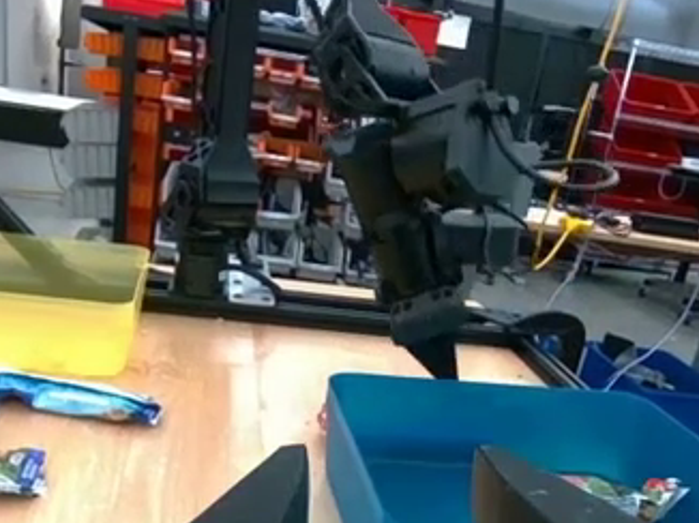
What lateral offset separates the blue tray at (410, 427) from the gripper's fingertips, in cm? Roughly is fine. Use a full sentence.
With respect to the gripper tips, the lateral displacement of the blue tray at (410, 427) is 5 centimetres to the right.
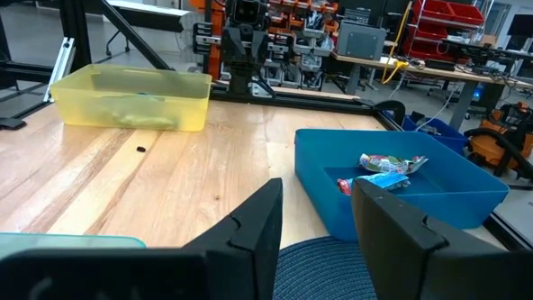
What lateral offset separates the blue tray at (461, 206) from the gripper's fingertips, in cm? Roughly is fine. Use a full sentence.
With respect to the gripper tips, the lateral displacement of the blue tray at (461, 206) is 20 centimetres to the right.
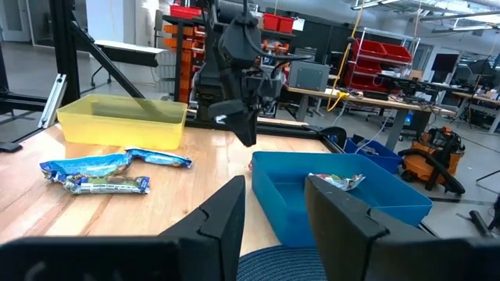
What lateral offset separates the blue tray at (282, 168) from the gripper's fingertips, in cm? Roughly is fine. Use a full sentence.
With respect to the gripper tips, the lateral displacement of the blue tray at (282, 168) is 5 centimetres to the right.
